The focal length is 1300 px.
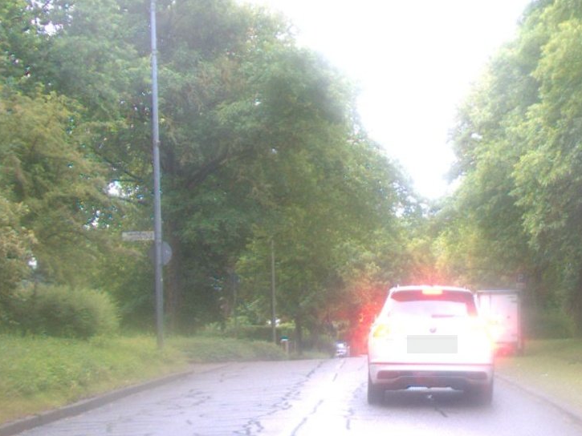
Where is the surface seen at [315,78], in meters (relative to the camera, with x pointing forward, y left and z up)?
(44.50, -0.87, 4.48)

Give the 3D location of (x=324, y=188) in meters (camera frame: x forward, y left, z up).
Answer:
(51.23, -1.34, 1.09)

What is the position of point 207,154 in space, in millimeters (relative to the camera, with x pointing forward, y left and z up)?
(48269, 2984, 2191)

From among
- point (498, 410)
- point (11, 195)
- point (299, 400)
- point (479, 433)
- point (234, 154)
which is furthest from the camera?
point (234, 154)

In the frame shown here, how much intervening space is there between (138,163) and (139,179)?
6576mm

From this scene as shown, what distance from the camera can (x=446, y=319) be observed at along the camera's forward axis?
17.6 m

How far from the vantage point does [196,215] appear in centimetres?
4719

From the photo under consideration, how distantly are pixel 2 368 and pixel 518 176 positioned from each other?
42.3 feet

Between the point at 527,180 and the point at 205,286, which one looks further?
the point at 205,286

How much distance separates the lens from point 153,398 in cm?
2236

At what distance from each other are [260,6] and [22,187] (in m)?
21.2

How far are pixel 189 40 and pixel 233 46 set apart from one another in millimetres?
1522

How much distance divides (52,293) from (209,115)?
56.7 feet

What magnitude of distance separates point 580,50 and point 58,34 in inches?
498

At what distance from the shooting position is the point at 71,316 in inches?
1207

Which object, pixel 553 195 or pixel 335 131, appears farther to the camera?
pixel 335 131

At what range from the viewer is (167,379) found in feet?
90.9

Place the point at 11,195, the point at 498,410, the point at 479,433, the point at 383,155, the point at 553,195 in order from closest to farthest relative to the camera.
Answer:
the point at 479,433, the point at 498,410, the point at 11,195, the point at 553,195, the point at 383,155

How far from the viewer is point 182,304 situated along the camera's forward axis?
4979cm

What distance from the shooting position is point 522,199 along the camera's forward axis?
27712 millimetres

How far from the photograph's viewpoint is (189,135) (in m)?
46.3

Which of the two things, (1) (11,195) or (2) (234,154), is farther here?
(2) (234,154)

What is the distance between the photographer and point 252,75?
44.6m
